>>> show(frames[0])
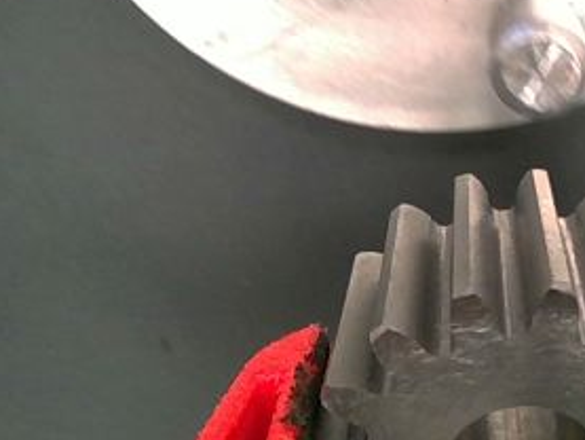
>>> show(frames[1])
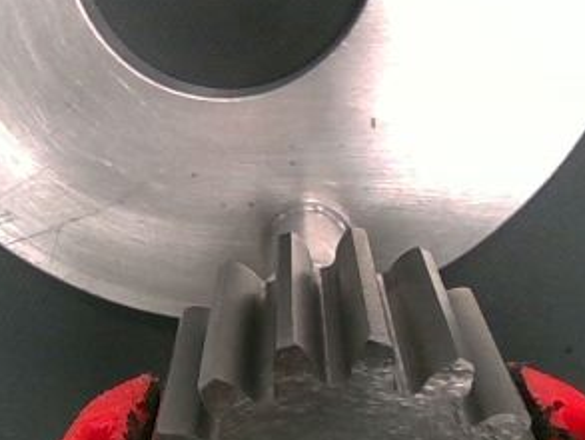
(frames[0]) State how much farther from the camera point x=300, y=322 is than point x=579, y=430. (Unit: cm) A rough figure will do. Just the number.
9
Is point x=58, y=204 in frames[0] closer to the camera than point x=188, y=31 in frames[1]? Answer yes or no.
no
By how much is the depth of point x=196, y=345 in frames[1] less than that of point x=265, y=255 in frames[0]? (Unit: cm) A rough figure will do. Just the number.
8
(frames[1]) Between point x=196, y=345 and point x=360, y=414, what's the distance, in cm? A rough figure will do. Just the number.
2
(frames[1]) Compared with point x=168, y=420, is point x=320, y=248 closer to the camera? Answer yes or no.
no
